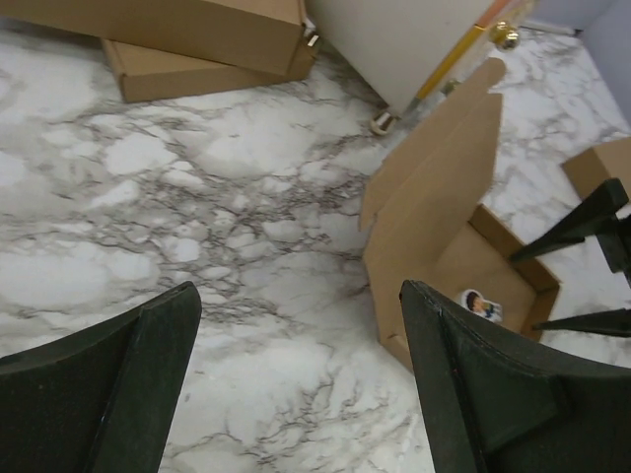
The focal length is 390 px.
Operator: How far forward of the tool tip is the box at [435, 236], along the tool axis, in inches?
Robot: 5.8 inches.
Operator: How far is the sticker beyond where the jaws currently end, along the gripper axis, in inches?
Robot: 5.0 inches.
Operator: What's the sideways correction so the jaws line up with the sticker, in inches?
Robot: Right 6.6 inches.
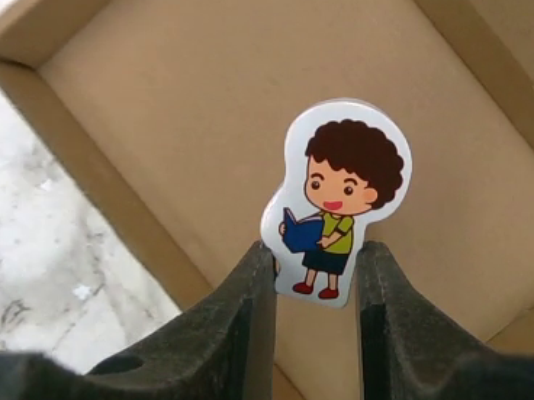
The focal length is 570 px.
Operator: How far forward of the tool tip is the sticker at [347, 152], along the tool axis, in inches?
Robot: 0.3 inches.
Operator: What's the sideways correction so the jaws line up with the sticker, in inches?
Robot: Right 0.3 inches.
